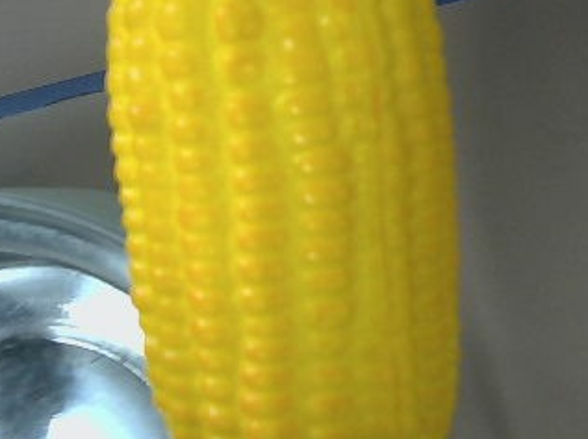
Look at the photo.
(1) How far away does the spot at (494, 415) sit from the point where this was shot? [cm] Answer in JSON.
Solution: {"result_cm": 38.7}
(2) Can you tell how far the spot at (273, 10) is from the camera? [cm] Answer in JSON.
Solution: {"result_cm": 10.8}
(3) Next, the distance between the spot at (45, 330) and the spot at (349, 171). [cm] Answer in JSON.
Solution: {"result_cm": 28.6}
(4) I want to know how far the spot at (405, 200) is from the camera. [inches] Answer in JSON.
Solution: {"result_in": 4.6}
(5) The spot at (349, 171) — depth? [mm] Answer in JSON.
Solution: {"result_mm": 112}
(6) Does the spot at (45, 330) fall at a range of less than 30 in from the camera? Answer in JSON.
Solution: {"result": true}
